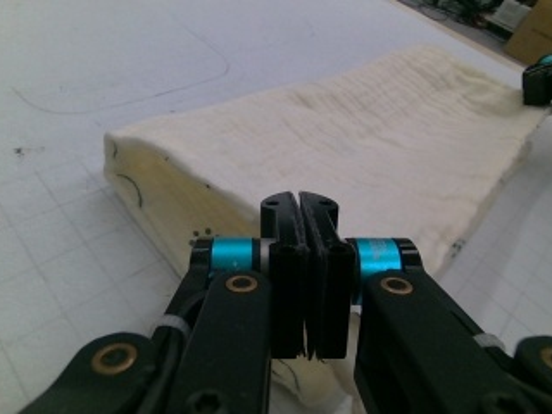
1. Distance of the spot at (269, 81) relative to the spot at (318, 128), in m? Format: JSON
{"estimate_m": 0.071}
2. Distance of the spot at (42, 112) relative to the spot at (382, 66), in m? Format: JSON
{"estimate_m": 0.249}
3. Distance of the spot at (273, 249) relative to the spot at (485, 213), in m? Format: JSON
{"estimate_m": 0.205}
4. Checking: how far is the spot at (269, 81) from my camera right now, in m? Format: JSON
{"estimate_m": 0.283}
5. Which is nearer to us in this shot, the spot at (50, 66) or the spot at (273, 249)? Format: JSON
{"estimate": "spot at (273, 249)"}
6. Tell me the distance from the viewpoint to the spot at (318, 128). (in m) Format: JSON
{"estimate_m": 0.237}
